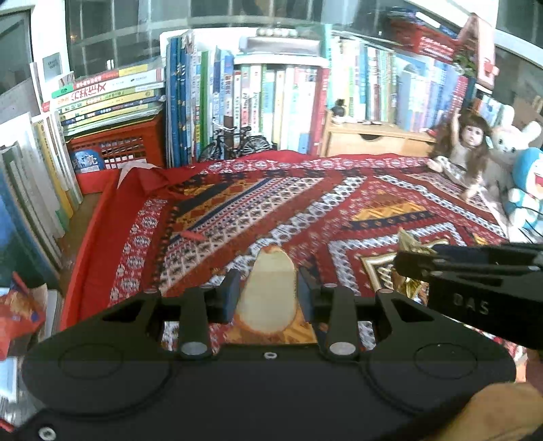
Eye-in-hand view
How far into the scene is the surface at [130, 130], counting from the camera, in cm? 43.2 cm.
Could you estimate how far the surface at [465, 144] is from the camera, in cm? 56.6 cm.
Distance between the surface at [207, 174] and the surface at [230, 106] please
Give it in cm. 15.8 cm.
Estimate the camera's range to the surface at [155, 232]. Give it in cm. 39.0 cm.
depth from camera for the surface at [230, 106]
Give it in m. 0.518 m.
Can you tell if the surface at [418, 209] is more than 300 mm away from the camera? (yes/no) Yes.
